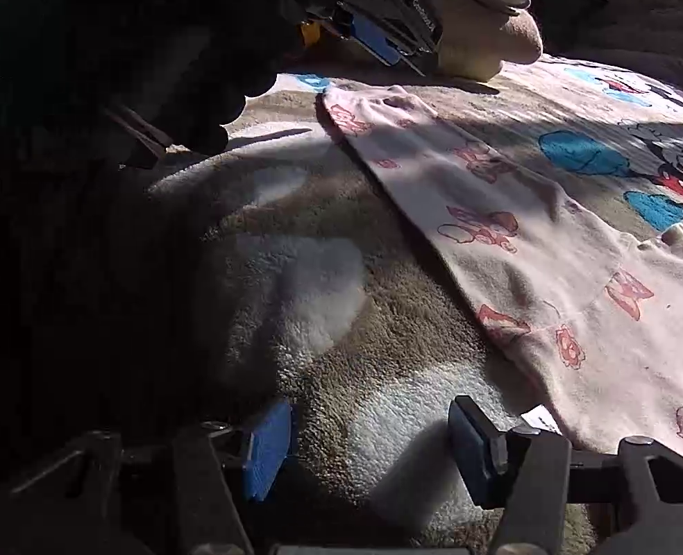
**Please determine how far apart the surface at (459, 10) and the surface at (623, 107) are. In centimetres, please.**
Roughly 32.2 centimetres

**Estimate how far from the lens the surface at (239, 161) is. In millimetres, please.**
Roughly 284 millimetres

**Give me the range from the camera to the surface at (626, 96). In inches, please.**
Roughly 29.3 inches

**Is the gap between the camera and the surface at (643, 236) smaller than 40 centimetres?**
Yes

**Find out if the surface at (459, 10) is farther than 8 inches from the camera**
Yes

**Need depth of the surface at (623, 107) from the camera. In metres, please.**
Roughly 0.635 metres

